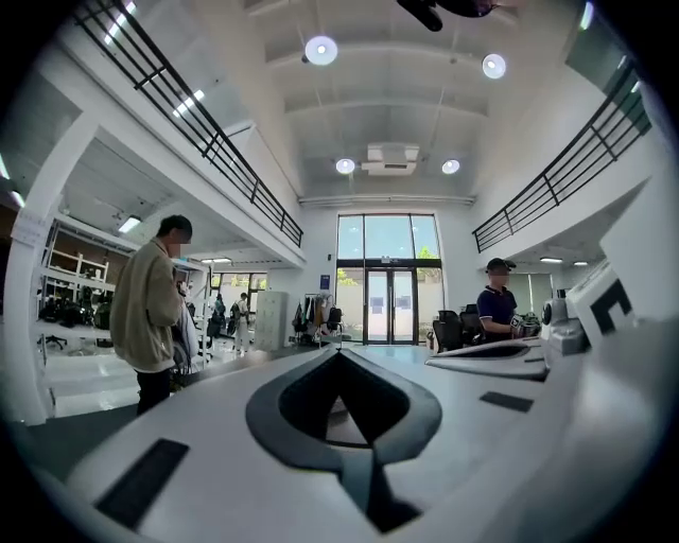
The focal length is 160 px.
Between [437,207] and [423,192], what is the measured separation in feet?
2.687

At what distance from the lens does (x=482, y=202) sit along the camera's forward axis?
14.140 feet

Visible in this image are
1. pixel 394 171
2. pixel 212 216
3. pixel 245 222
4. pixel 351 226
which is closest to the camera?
pixel 212 216

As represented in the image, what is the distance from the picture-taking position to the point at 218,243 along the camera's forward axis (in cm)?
374.8

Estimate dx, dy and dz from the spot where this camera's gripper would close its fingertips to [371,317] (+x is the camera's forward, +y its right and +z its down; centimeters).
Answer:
(506.5, 108.6, 158.8)

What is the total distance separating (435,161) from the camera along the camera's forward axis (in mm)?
4552

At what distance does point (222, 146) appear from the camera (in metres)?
2.019

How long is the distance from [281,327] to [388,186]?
6.274 meters

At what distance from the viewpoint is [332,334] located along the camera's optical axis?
4.710 metres

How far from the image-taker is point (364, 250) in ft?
18.545

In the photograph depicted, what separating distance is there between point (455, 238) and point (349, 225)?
13.092 ft

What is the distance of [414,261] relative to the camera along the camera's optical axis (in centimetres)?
531.8

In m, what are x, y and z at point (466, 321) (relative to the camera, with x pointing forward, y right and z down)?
(2.413, 2.332, 0.979)

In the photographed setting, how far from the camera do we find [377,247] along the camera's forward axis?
5.621 m

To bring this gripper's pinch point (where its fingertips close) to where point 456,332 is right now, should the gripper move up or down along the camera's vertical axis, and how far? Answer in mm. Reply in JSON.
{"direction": "down", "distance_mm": 868}

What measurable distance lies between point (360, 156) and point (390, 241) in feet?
10.370

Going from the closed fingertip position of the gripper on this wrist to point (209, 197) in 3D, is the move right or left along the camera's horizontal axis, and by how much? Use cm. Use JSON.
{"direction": "left", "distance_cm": 187.9}

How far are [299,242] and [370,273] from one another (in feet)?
9.065

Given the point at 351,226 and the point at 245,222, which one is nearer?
the point at 245,222

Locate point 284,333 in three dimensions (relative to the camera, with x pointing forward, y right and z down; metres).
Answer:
(5.057, -1.836, 2.201)

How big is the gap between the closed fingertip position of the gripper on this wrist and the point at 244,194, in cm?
366.8

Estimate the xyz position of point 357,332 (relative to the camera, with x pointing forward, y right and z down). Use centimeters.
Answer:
(513.4, 59.8, 214.1)

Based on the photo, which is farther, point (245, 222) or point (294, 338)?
point (294, 338)

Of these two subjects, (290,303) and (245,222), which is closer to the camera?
(245,222)

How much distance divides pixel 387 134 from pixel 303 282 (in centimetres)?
551.2

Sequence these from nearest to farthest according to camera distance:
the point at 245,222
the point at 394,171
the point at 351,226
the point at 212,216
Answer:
the point at 212,216, the point at 245,222, the point at 394,171, the point at 351,226

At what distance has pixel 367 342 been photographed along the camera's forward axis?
5.001 m
